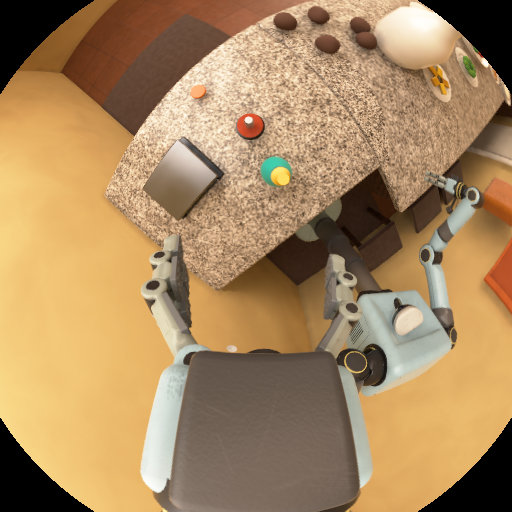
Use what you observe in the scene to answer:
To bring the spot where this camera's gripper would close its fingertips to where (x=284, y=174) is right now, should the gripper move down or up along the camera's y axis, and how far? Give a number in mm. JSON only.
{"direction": "up", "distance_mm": 214}

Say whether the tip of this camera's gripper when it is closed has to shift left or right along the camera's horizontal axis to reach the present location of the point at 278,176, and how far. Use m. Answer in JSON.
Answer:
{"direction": "right", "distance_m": 0.058}

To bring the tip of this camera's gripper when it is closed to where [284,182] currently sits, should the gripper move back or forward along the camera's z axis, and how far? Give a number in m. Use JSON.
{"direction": "forward", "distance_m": 0.301}

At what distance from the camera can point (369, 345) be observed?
407 mm

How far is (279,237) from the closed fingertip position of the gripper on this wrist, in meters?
0.693

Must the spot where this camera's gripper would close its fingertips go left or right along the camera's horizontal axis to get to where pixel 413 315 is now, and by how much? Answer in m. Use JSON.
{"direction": "right", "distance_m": 0.449}

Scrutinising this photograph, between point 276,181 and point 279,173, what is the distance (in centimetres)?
3.2

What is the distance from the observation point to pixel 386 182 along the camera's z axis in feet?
2.243

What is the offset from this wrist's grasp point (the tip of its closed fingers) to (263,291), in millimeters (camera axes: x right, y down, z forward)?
(59, 279, 1289)

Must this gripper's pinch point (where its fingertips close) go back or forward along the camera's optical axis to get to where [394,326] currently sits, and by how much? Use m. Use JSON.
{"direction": "forward", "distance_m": 0.248}

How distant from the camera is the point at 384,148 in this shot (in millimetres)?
571

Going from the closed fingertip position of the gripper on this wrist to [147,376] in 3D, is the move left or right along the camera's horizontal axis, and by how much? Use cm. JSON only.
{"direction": "left", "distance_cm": 35.6}

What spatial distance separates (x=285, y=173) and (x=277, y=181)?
3.2 cm

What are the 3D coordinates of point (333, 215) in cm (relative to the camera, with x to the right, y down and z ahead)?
(66.1, -34.6, 143.5)

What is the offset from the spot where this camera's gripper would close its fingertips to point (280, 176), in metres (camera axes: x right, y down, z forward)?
(0.063, -0.209, 0.292)

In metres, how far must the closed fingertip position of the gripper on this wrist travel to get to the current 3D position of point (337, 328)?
0.083

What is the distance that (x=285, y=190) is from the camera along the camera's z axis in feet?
2.319

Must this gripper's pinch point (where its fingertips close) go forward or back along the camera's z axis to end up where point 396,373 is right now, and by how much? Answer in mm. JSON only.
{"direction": "forward", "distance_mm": 134}

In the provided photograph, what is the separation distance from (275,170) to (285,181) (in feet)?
0.191

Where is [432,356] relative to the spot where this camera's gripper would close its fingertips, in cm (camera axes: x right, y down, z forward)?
(48.8, 27.4, 13.1)
